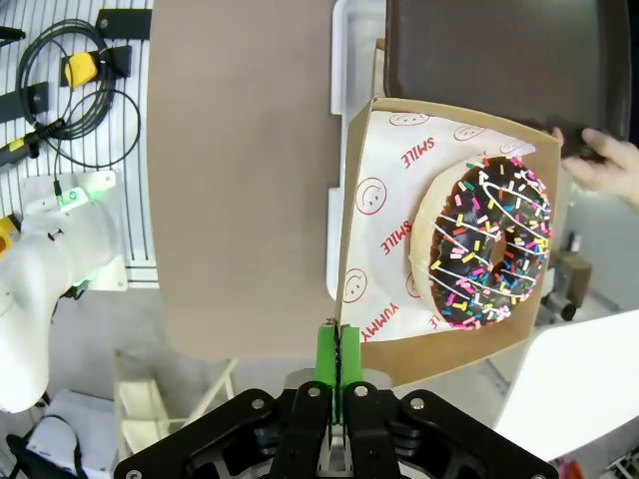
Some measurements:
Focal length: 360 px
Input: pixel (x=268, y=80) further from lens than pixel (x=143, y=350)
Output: No.
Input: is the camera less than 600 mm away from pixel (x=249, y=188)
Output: Yes.
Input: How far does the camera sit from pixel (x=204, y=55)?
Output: ~419 mm.
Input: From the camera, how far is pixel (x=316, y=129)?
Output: ~474 mm.
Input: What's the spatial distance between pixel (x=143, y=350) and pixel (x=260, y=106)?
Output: ~1456 mm.
